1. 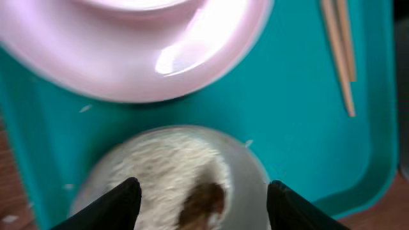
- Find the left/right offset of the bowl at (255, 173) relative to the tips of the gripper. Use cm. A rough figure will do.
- Right 4 cm
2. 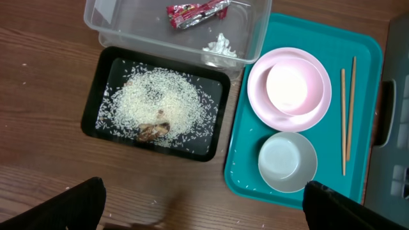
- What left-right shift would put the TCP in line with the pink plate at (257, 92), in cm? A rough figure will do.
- Right 11 cm
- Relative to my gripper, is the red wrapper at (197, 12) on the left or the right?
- Left
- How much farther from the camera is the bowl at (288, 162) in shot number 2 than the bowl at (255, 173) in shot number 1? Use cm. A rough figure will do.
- 29 cm
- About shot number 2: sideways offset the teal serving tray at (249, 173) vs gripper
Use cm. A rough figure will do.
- Right 10 cm
